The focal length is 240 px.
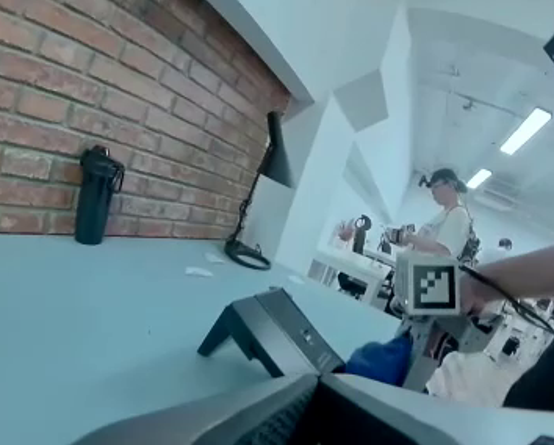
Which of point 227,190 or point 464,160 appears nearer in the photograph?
point 227,190

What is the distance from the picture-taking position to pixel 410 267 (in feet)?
0.781

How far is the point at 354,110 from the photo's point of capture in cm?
107.3

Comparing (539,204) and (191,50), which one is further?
(539,204)

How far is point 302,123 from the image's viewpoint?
99.3 centimetres

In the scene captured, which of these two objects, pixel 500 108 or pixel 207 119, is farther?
pixel 500 108

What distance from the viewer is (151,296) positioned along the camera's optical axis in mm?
388

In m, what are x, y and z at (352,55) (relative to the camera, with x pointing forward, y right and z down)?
(0.897, 0.296, -0.733)

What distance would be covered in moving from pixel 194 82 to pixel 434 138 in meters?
4.698

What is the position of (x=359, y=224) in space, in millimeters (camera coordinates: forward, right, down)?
(2569, 925, 14)

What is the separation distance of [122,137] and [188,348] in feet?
1.746

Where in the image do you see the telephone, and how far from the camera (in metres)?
(274, 329), 0.264 metres

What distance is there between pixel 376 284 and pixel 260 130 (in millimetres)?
1231

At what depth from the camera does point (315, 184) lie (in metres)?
1.073

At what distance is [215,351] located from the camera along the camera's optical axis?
29.9 cm

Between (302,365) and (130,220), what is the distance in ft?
2.008

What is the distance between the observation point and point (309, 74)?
841mm

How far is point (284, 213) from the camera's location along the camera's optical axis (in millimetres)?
982
